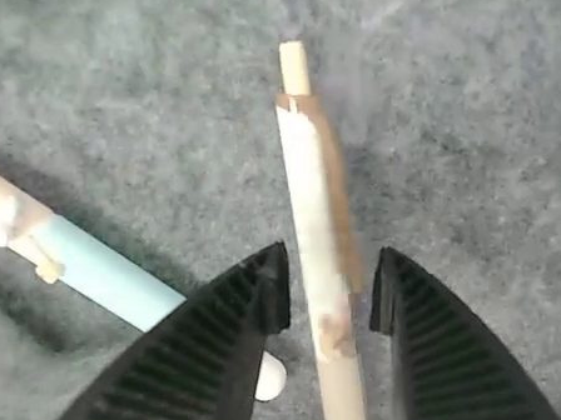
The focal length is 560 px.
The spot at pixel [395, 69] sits 132 mm from the camera.
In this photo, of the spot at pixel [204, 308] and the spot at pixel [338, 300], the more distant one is the spot at pixel [338, 300].
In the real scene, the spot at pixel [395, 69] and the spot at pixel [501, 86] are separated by 27 mm, point to point.
